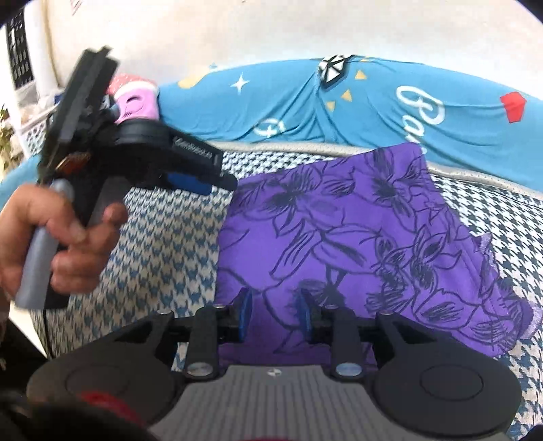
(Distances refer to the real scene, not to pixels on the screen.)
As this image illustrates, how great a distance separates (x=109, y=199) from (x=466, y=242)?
303mm

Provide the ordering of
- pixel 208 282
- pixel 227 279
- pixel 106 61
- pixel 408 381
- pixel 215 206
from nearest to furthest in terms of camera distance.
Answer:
pixel 408 381
pixel 106 61
pixel 227 279
pixel 208 282
pixel 215 206

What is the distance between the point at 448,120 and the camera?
0.30 metres

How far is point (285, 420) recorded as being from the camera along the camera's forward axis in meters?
0.04

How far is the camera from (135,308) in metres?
0.25

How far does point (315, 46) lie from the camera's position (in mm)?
425

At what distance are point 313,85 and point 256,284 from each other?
384mm

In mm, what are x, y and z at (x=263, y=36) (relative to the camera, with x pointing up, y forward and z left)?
(464, 456, 24)

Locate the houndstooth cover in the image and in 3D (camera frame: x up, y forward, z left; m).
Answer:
(163,258), at (-0.031, 0.308, 0.145)

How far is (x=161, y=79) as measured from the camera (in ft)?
2.19

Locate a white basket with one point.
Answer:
[31, 112]

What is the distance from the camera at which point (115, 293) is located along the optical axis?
26.8 centimetres

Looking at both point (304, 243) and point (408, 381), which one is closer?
point (408, 381)

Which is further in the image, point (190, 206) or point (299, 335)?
point (190, 206)

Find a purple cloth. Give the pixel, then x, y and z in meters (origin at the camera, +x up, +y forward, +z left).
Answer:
[339,237], at (-0.003, 0.217, -0.058)

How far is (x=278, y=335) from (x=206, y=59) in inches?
27.74

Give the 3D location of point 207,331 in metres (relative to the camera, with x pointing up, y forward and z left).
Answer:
(-0.031, 0.074, 0.021)

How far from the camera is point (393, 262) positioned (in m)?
0.20

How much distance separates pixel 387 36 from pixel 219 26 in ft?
1.35

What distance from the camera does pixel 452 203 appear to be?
272 mm
